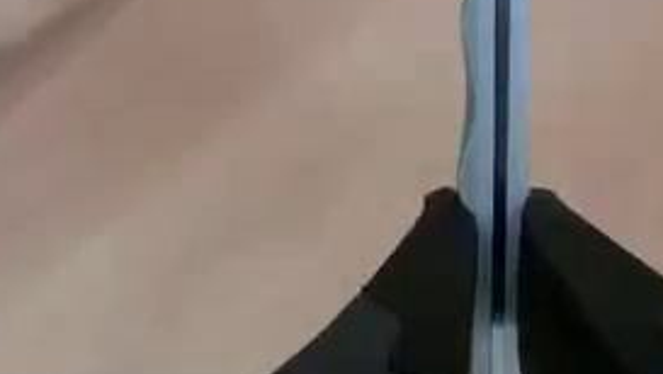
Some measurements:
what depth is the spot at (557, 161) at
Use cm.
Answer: 22.4 cm
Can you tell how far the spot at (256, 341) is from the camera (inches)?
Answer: 8.7 in
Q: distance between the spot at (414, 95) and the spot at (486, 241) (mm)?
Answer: 129 mm
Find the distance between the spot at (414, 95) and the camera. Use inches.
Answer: 8.5 in
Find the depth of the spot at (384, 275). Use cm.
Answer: 8.0 cm
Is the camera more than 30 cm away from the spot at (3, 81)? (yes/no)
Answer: no
